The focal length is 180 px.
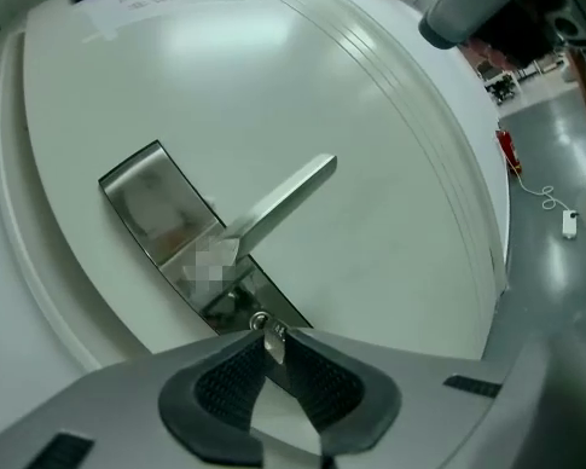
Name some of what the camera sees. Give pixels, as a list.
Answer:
- key (271, 342)

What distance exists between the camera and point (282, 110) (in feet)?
0.681

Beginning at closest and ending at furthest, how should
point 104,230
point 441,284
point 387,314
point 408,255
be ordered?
1. point 104,230
2. point 387,314
3. point 408,255
4. point 441,284

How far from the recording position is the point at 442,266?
0.336 metres

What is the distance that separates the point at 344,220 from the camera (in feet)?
0.736

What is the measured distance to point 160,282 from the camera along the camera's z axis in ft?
0.409

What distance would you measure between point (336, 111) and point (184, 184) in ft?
0.806

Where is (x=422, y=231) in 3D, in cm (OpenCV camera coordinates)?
(24.1, -0.7, 30.8)

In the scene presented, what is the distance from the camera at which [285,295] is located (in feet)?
0.587

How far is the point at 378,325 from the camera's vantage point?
0.756 ft

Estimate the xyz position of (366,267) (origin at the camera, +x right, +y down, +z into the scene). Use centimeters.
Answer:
(9.7, 4.3, 23.2)

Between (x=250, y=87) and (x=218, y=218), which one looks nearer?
(x=218, y=218)

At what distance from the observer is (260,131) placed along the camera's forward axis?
0.190 metres

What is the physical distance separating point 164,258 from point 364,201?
0.797 ft

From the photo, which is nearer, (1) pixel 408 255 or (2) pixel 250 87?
(2) pixel 250 87

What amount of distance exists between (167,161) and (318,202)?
163mm

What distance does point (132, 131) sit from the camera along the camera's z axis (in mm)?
129

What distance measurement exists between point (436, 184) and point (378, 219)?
27.2cm
